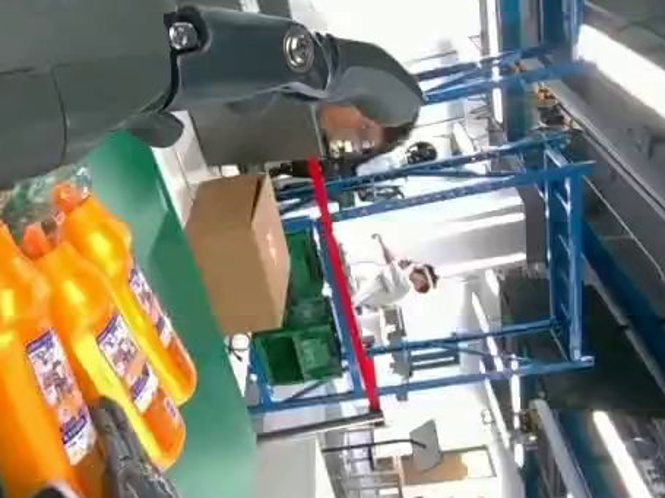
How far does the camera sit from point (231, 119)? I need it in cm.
Approx. 112.5 centimetres.

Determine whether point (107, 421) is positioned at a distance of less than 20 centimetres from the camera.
Nope.

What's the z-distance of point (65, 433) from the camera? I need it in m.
Approx. 0.401 metres.

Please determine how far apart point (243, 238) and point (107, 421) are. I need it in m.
Approx. 0.537 metres.

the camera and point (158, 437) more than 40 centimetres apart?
Yep.

